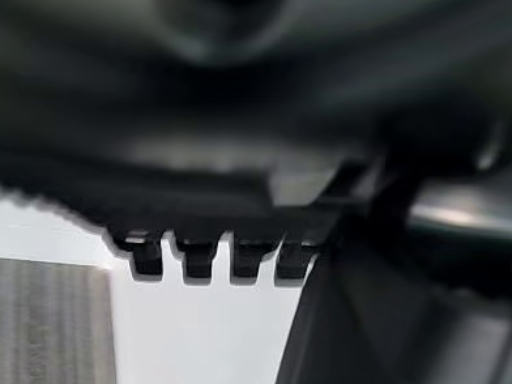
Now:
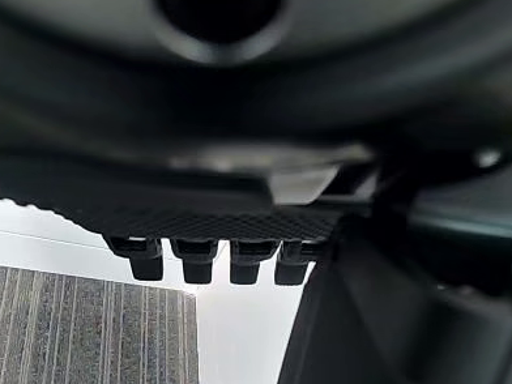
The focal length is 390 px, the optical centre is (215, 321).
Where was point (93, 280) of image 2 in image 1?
out of view
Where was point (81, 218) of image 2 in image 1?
on the gripper
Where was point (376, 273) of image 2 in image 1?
on the gripper
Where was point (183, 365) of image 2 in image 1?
[98, 346]
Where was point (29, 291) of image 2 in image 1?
out of view
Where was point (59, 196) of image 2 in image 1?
on the gripper
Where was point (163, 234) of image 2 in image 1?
on the gripper
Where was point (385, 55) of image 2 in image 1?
on the gripper
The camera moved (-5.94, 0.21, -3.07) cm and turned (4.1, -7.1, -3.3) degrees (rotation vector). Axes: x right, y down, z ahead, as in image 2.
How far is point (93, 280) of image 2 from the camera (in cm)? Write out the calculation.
Match in image 1: out of view, so can't triangulate
Estimated depth ~ 70.2 cm
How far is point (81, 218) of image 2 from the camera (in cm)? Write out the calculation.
Match in image 1: it moves with the camera, so can't triangulate
Estimated depth ~ 6.7 cm
